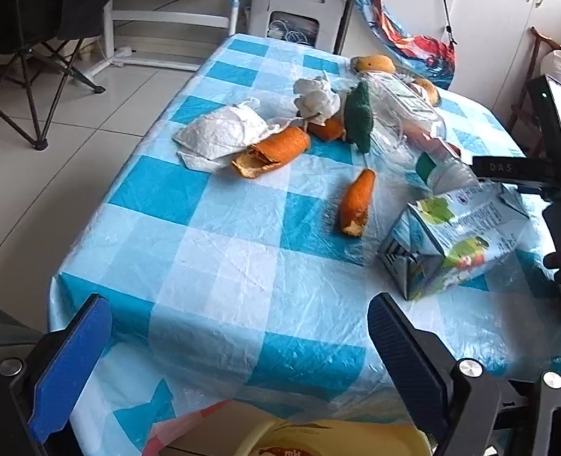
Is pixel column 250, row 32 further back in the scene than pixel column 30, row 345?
Yes

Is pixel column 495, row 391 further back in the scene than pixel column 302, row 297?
No

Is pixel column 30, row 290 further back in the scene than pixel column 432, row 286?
Yes

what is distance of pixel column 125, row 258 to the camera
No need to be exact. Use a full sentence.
The camera's distance to pixel column 125, row 258 comes out to 17 centimetres.

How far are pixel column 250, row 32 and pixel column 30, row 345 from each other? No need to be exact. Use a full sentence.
The estimated distance from pixel column 30, row 345 to pixel column 250, row 32 is 130 centimetres.

